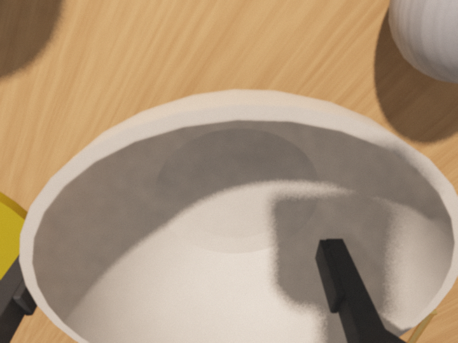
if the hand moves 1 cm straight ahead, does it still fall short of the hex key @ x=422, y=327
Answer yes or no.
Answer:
yes
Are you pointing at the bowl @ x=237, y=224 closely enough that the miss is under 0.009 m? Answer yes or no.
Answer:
no
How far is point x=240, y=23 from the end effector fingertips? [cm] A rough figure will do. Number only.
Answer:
8
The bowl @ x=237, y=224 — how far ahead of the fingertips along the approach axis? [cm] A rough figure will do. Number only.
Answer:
2
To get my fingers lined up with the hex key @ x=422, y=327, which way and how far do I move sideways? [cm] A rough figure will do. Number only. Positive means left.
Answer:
-13
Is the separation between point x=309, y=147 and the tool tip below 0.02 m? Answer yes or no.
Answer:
no
